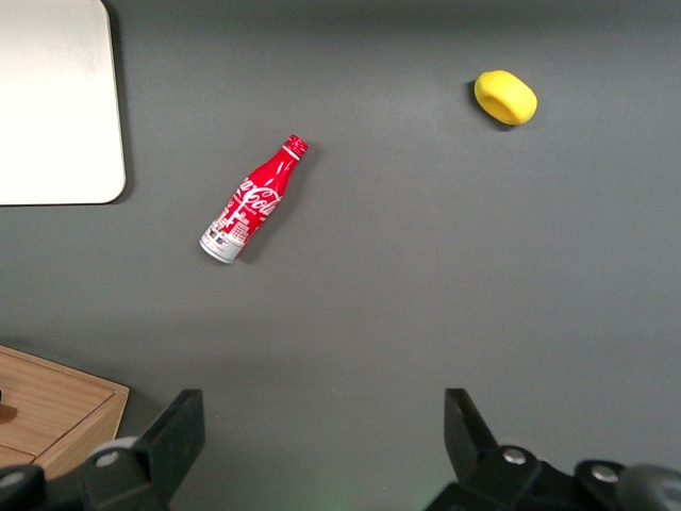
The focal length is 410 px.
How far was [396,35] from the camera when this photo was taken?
541mm

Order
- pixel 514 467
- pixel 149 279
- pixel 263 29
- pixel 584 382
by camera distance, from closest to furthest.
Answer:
1. pixel 514 467
2. pixel 263 29
3. pixel 149 279
4. pixel 584 382

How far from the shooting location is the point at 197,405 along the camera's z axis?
13.8cm

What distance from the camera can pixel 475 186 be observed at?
574 mm

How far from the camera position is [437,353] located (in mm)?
609

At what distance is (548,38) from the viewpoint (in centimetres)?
54.7

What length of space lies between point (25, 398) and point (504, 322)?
655 mm

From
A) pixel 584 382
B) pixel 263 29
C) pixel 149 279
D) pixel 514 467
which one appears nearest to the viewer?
pixel 514 467

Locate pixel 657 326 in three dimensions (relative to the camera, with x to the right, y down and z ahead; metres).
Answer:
(0.472, 0.107, 0.614)

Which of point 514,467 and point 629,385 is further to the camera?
point 629,385

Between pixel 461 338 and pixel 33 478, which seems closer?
pixel 33 478

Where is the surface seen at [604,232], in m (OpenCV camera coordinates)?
(0.376, -0.034, 0.589)

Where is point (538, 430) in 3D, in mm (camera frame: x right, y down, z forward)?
(302, 272, 634)

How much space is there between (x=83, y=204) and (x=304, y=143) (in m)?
0.321

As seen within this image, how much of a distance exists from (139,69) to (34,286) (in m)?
0.339

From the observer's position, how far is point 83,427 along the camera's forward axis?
0.500 metres

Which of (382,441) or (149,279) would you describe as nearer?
(149,279)

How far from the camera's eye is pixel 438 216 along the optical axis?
1.899 feet

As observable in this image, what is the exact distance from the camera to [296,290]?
589 millimetres

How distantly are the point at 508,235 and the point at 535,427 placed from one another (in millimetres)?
306

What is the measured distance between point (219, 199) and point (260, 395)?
0.294m

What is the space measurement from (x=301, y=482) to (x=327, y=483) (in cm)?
4.0

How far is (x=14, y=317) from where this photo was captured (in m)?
0.584
